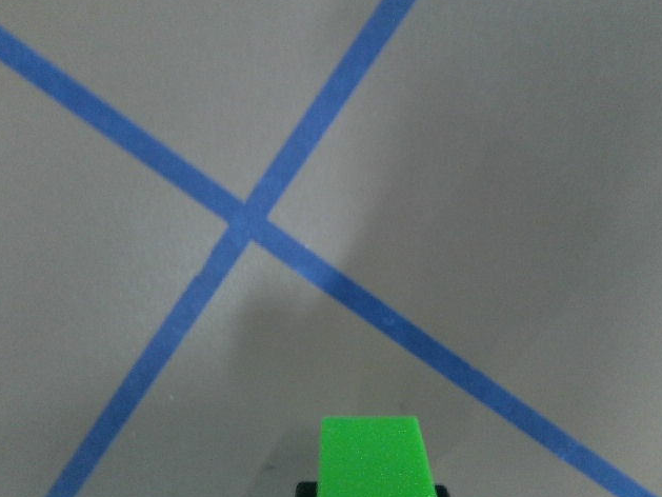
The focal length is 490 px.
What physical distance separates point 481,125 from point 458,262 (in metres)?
0.052

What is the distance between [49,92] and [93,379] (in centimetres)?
11.3

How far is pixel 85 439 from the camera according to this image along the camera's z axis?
204mm

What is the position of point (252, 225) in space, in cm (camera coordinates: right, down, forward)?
(-3.0, -0.9, 18.6)

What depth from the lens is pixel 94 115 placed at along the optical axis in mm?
177

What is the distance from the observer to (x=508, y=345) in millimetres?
195

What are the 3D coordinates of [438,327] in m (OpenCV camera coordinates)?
(0.043, 0.032, 0.194)

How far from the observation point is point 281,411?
0.201 metres

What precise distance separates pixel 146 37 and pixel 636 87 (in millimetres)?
176

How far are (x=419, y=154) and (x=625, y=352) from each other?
0.383 ft

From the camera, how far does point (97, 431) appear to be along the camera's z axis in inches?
7.99

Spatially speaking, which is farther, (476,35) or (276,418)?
(276,418)

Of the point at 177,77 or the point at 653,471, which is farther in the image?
the point at 653,471

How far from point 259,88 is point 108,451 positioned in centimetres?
16.1

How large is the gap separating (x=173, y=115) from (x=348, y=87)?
0.065 meters

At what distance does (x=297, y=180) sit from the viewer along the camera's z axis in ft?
0.599

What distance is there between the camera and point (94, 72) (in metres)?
0.174

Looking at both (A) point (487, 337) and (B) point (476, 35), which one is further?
(A) point (487, 337)

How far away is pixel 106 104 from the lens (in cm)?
17.7

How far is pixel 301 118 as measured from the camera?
17.8 cm

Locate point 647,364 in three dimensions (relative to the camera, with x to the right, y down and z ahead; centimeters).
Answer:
(12.9, 4.7, 19.7)
